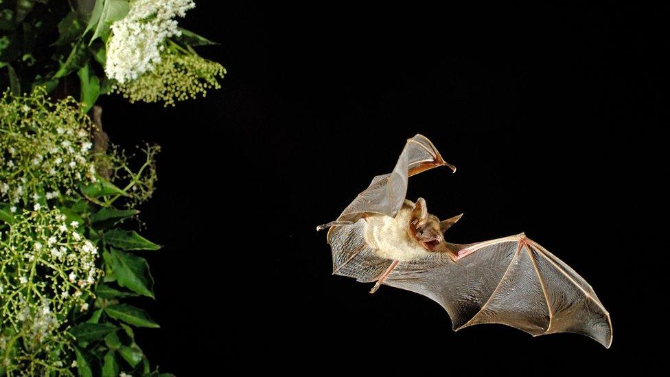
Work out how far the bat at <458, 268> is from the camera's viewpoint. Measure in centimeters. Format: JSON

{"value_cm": 81.0}

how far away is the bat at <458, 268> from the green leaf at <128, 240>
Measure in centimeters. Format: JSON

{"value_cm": 30.1}

